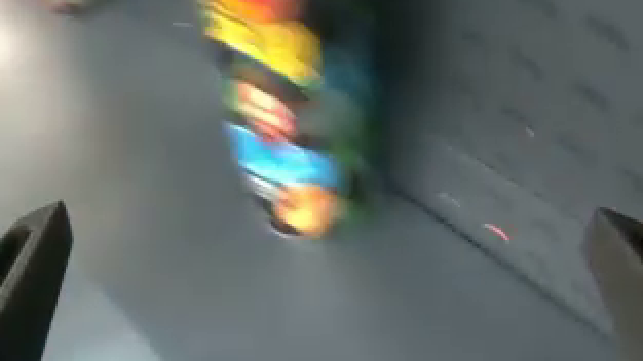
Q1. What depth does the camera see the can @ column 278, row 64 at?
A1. 0.264 m.

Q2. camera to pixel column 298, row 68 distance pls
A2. 0.263 m.

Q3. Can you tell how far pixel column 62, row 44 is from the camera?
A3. 0.451 m.

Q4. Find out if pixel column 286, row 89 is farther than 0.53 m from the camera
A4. No.

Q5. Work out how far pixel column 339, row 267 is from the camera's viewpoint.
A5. 0.325 m.

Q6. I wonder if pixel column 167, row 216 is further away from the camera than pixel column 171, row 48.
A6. No.

